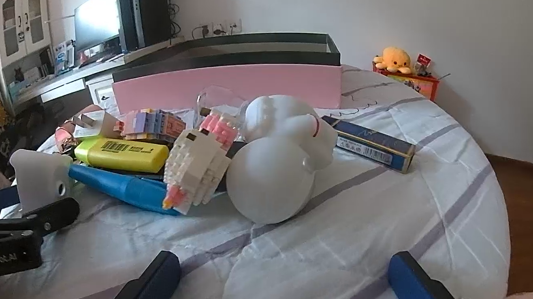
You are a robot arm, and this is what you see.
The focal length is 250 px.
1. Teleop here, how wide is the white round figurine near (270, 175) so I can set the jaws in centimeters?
4
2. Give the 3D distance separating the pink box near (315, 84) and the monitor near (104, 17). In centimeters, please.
163
